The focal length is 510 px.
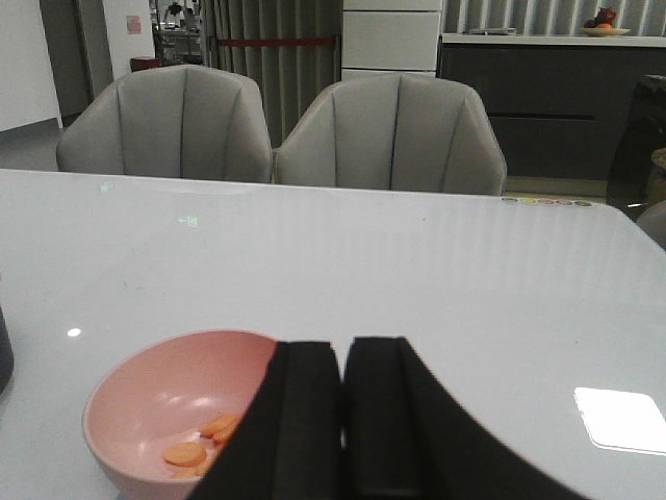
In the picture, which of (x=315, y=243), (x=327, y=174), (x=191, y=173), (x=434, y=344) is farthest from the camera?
(x=191, y=173)

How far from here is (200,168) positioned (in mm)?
1205

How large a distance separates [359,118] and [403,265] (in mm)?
603

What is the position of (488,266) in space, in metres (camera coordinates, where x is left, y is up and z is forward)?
(-0.189, -0.034, 0.613)

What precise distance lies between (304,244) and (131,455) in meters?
0.376

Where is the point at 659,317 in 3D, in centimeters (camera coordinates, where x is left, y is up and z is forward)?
(-32.5, -7.8, 51.1)

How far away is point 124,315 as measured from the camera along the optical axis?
1.655 feet

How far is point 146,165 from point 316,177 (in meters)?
0.415

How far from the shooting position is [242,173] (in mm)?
1120

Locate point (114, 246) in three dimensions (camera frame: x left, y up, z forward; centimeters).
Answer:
(27.4, -1.1, 65.5)

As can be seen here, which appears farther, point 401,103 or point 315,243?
point 401,103

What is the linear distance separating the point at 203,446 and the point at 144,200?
0.564 m

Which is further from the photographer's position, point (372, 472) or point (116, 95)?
point (116, 95)

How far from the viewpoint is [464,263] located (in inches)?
24.35

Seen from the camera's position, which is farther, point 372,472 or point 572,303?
point 572,303

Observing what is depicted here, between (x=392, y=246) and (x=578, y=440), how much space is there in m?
0.342

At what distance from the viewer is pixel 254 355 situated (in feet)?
1.240

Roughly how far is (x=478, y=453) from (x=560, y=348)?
0.435m

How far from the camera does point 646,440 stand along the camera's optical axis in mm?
360

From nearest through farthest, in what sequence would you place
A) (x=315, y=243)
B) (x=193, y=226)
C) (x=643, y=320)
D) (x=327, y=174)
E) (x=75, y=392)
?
1. (x=75, y=392)
2. (x=643, y=320)
3. (x=315, y=243)
4. (x=193, y=226)
5. (x=327, y=174)

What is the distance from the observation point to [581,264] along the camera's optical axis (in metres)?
0.622

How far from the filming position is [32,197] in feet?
2.726

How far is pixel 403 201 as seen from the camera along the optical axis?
0.829 meters
